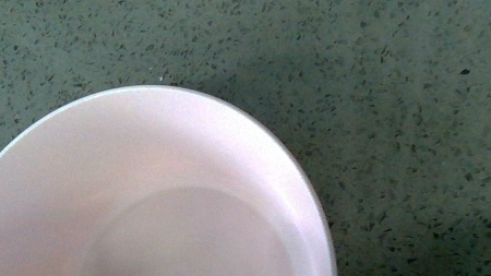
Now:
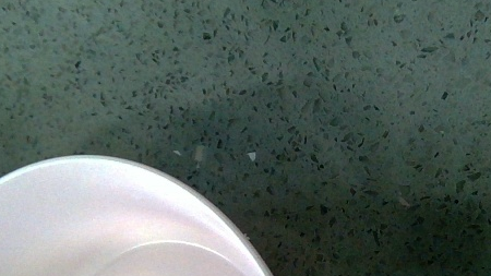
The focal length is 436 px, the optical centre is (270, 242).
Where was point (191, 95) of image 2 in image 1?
out of view
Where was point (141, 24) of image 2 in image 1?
out of view
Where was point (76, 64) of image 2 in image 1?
out of view
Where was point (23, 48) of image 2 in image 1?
out of view
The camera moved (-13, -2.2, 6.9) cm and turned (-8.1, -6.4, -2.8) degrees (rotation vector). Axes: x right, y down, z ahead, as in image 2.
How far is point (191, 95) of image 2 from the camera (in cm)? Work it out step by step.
In image 1: out of view, so can't triangulate
Estimated depth: about 14.5 cm
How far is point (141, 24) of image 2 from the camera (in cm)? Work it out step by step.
In image 1: out of view, so can't triangulate
Estimated depth: about 15.5 cm
